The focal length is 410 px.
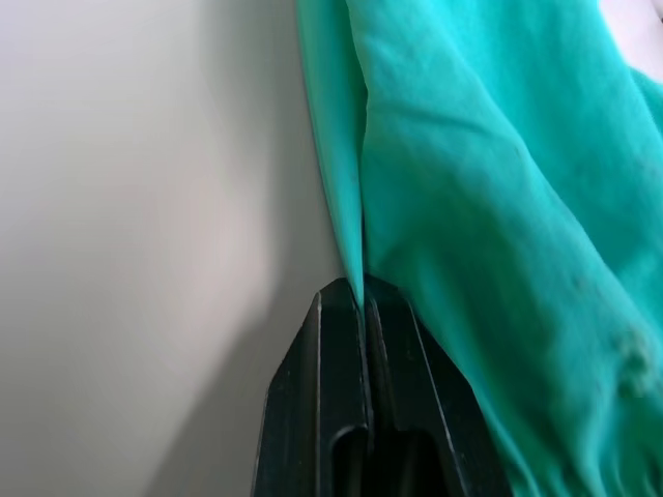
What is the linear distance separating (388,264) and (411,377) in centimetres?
2.7

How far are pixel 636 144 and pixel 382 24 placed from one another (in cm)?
6.4

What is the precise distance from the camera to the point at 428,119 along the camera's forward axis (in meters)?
0.08

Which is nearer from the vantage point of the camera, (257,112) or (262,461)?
(262,461)

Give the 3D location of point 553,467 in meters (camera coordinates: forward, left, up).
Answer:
(0.071, -0.039, -0.039)

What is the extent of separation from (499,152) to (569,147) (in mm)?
31

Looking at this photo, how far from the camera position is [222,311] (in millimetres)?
85

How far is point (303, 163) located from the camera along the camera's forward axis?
9.8 cm

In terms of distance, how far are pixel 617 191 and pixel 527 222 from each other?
3.3cm

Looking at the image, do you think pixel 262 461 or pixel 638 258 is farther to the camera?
pixel 638 258

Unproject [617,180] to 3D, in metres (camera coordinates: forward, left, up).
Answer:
(0.091, -0.064, 0.015)

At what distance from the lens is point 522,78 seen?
0.11 meters

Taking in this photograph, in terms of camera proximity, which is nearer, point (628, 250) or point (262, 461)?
point (262, 461)

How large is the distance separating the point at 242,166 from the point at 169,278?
30mm

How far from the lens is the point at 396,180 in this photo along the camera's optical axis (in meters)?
0.08

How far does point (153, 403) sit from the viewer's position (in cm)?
7.6

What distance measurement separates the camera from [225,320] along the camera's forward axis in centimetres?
8.5

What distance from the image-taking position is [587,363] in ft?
0.23

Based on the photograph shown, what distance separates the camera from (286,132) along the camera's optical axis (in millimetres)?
99

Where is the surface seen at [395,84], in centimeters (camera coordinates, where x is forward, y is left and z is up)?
(8.2, -1.3, 3.2)

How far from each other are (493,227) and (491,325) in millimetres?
19
